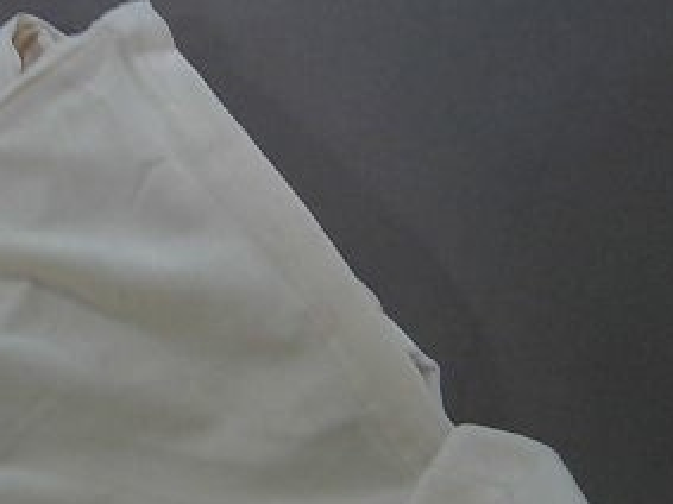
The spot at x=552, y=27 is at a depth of 38.4 cm.
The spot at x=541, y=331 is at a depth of 35.9 cm.
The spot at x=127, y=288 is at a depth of 35.3 cm.
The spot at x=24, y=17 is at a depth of 38.9 cm.
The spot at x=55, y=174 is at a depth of 36.3 cm.
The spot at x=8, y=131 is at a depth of 36.7 cm.
